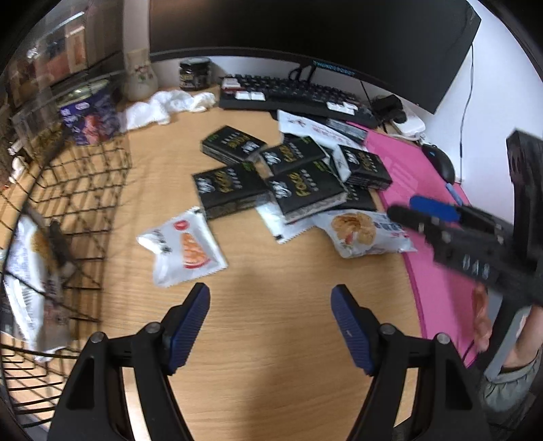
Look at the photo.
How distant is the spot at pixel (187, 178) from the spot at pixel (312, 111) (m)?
about 0.225 m
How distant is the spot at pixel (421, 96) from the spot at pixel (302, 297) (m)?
about 0.399 m
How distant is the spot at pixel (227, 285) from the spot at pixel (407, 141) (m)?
about 0.454 m
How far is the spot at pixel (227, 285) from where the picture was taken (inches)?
about 5.7 in
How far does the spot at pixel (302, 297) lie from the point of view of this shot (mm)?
about 152 mm
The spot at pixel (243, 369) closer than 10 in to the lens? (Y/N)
Y
